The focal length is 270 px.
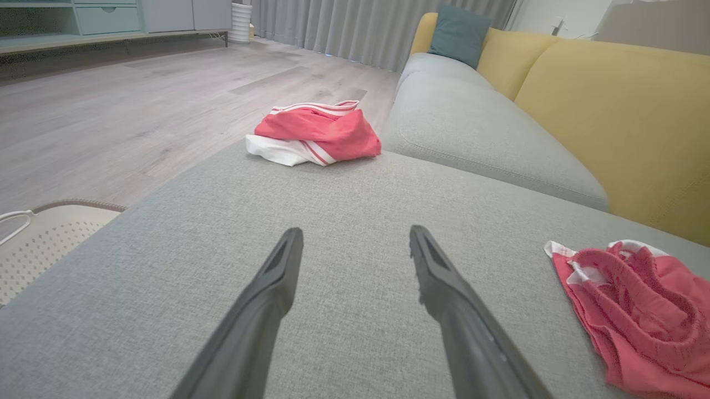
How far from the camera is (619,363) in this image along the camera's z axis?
18.5cm

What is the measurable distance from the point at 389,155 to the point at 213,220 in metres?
0.30

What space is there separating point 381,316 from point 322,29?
391.1cm

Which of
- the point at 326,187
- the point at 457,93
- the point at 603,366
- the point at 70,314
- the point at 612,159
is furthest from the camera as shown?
the point at 457,93

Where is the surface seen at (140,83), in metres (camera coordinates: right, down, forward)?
(-1.185, -0.713, 1.444)

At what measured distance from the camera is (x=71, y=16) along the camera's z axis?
131.5cm

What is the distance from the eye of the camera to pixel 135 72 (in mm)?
1568

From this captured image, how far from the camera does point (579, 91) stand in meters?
0.92

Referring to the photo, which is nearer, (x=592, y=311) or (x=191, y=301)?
(x=191, y=301)

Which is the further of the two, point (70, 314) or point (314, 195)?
point (314, 195)

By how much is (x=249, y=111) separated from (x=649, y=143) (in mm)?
1544

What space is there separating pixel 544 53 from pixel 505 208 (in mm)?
1376

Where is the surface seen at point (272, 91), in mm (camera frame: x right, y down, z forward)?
(-549, -796, 1775)

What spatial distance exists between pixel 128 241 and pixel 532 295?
1.183ft

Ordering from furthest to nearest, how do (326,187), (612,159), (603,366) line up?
(612,159)
(326,187)
(603,366)

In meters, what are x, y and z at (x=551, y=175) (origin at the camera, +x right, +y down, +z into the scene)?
(0.450, -0.083, 0.610)

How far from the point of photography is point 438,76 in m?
1.29

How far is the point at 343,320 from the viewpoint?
198mm

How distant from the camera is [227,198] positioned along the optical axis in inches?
11.19

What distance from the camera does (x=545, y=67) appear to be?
119.7 centimetres

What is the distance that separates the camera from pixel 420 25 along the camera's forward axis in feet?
7.99

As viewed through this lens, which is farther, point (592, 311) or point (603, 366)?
point (592, 311)

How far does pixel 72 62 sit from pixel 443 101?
7.000 ft
